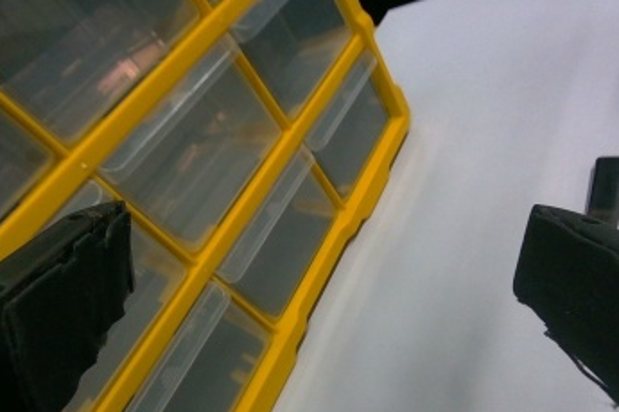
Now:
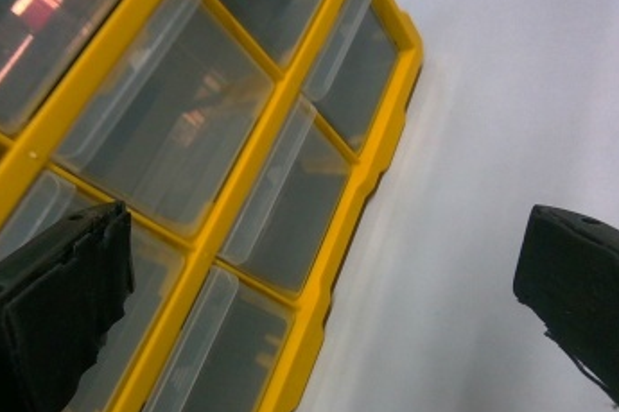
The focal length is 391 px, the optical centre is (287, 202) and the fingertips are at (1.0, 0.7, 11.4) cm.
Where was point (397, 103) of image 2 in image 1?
[383, 161]
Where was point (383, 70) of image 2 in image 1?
[374, 132]
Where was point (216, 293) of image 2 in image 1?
[209, 306]
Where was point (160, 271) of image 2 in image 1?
[162, 278]
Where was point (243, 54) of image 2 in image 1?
[260, 105]
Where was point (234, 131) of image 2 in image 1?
[240, 167]
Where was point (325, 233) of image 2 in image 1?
[307, 268]
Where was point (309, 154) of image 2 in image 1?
[302, 196]
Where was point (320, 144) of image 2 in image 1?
[313, 188]
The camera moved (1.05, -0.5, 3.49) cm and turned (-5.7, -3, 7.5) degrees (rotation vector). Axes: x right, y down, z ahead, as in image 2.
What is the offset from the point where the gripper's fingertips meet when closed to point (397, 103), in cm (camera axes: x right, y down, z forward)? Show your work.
Match in image 1: (383, 161)
Lens distortion: small
With the camera's turn undone = (383, 161) rotated by (5.7, 3, -7.5) degrees = (398, 106)
Shift in y = 106 - 103 = 3 px, too small to triangulate
Estimated depth ≈ 32.1 cm
Right of the camera ≈ 9.1 cm
Down from the camera ≈ -8.3 cm
Offset = (right, down, depth) - fingertips = (9.1, -8.3, 32.1) - (1.0, 0.7, 11.4) = (8.1, -9.0, 20.7) cm
Between the fingers? no
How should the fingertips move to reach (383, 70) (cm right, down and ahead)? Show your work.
Match in image 1: (374, 132)
Lens distortion: small
With the camera's turn undone = (374, 132) rotated by (5.7, 3, -7.5) degrees = (385, 77)
Shift in y = 77 - 70 = 7 px, too small to triangulate
Estimated depth ≈ 32.5 cm
Right of the camera = (x - centre x) · depth / focal length = (383 - 287) · 32.5 / 391 = 8.0 cm
Down from the camera = (y - centre y) · depth / focal length = (70 - 202) · 32.5 / 391 = -11.0 cm
Offset = (right, down, depth) - fingertips = (8.0, -11.0, 32.5) - (1.0, 0.7, 11.4) = (7.0, -11.7, 21.1) cm
Between the fingers? no
